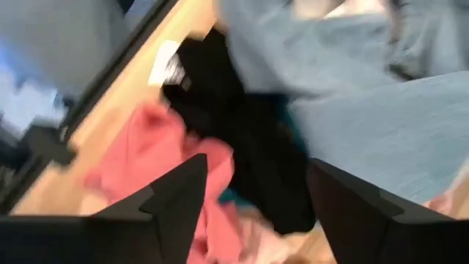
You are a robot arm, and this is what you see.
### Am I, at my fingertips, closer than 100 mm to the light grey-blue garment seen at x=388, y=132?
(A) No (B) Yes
A

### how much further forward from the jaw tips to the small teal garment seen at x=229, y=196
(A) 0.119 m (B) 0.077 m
A

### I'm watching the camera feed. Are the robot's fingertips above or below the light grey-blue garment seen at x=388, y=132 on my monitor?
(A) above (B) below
B

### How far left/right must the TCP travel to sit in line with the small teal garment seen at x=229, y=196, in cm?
Left 1.8 cm

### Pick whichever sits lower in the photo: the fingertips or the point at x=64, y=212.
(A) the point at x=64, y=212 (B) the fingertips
A

